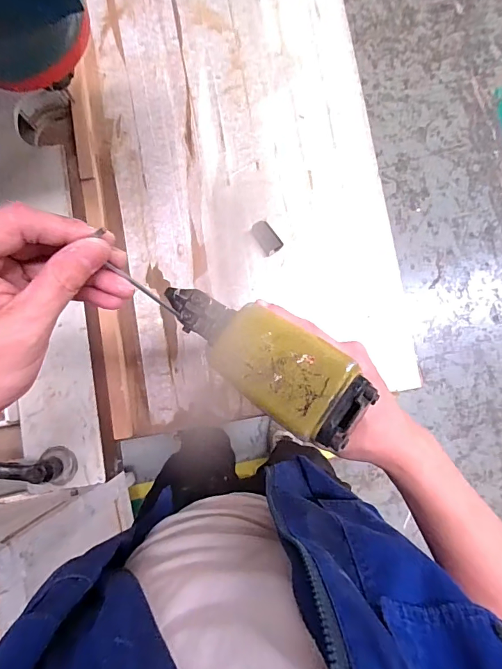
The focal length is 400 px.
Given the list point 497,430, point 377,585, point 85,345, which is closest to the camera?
point 377,585

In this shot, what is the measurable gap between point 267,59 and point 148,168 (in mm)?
219

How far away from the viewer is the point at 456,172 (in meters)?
1.444

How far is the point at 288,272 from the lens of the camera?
514 mm

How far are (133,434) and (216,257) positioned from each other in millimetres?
246

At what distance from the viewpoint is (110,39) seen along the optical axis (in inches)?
21.38

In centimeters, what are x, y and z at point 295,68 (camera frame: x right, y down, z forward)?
(6.0, -35.7, 53.5)

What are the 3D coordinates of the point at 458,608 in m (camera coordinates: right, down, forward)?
(0.113, 0.149, 0.218)

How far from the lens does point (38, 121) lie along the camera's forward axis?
0.524m

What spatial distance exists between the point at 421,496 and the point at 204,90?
0.541 meters

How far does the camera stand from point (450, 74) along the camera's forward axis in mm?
1473

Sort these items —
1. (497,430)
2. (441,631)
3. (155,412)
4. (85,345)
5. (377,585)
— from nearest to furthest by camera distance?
(441,631)
(377,585)
(85,345)
(155,412)
(497,430)

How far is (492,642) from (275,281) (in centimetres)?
39.4

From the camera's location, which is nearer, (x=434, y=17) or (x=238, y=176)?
(x=238, y=176)

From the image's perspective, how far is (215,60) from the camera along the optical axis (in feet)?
1.764

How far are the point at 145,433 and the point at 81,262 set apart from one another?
1.084ft

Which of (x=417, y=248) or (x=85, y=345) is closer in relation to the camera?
(x=85, y=345)

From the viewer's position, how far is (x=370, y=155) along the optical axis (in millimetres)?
522

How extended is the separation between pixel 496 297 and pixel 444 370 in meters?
0.319

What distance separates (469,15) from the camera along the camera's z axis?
148.2 cm

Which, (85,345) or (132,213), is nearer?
(85,345)

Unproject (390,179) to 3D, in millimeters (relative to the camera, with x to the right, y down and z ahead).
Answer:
(501, -556, 1435)

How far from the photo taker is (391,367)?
0.491 metres
